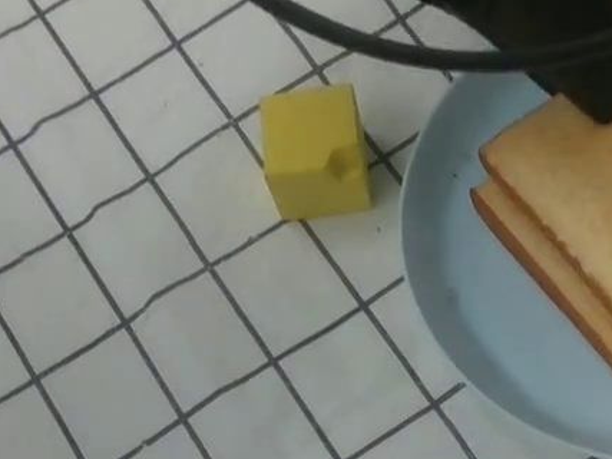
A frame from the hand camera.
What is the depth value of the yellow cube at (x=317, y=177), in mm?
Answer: 474 mm
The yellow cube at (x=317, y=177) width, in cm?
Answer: 3.7 cm
